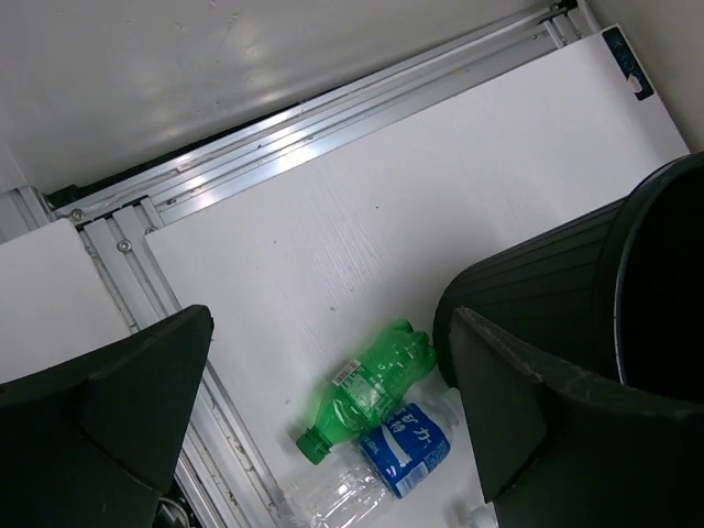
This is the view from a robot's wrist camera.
- Where should a robot be, left or right of the bin @ 583,286, to push it away from the side edge of the picture it's nearest?
1. right
2. left
- 1. right
- Which direction, left or right, do you sweep the blue-label bottle @ 407,446 to get it closer to the gripper, as the camera sees it?
1. right
2. left
- 2. left
